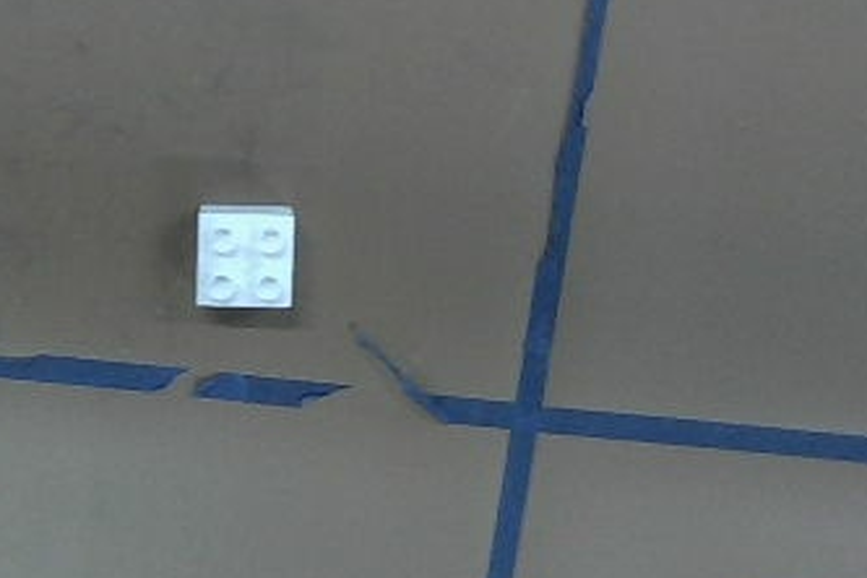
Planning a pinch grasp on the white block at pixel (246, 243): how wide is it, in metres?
0.03 metres wide.

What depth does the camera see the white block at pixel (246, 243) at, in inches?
Close to 16 inches.

